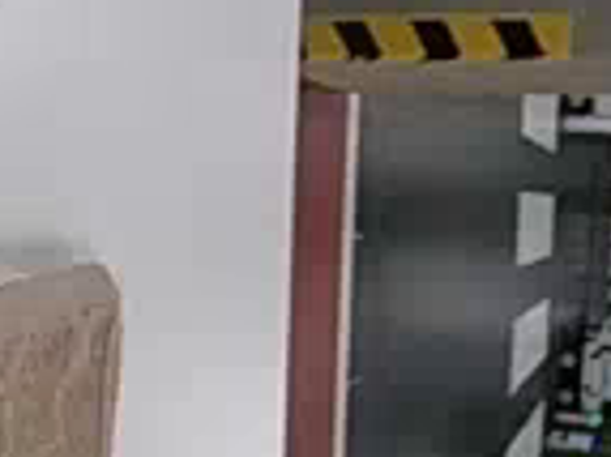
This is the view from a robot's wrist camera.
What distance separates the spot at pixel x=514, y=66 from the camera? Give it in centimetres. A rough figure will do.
216 centimetres from the camera.
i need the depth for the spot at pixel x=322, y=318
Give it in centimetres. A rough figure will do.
That's 304 centimetres.
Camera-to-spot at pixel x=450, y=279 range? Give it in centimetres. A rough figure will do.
467 centimetres.
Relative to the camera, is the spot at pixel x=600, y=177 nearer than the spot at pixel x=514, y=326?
No.
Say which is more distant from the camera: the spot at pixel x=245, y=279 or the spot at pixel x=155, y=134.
The spot at pixel x=245, y=279 lies farther out.
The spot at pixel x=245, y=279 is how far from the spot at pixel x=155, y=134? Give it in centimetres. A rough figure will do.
Looks like 12 centimetres.
